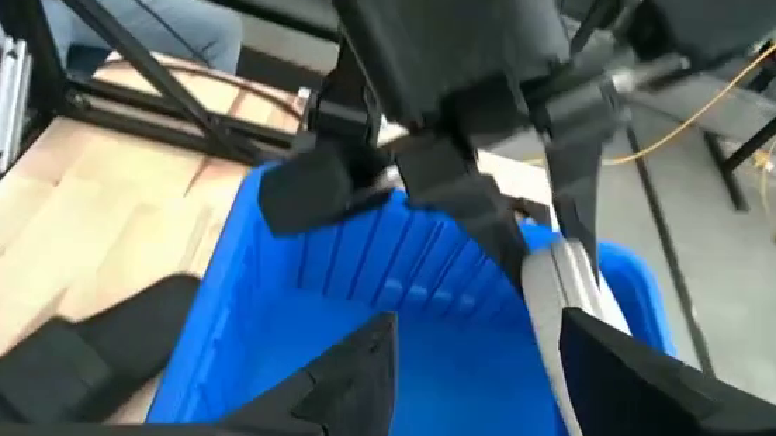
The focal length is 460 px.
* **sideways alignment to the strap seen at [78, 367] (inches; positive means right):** -13
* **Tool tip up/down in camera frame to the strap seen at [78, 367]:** down
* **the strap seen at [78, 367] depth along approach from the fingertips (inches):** 9
